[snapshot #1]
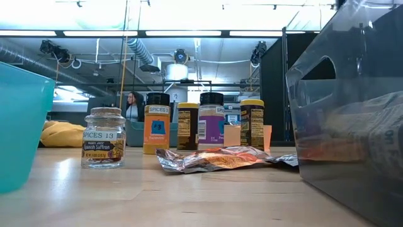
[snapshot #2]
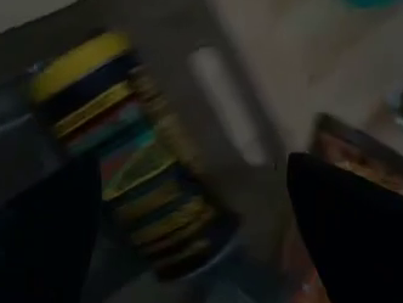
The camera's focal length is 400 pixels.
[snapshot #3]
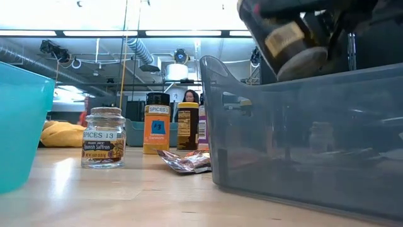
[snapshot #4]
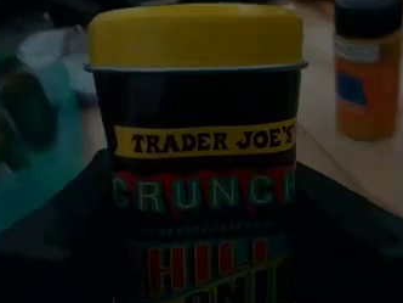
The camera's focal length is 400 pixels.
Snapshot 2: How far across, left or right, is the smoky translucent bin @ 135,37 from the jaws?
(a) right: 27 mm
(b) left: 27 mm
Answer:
b
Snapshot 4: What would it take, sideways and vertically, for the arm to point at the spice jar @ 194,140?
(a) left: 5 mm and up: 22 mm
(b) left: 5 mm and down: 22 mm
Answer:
a
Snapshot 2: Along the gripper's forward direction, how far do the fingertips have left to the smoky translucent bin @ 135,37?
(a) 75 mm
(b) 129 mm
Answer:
b
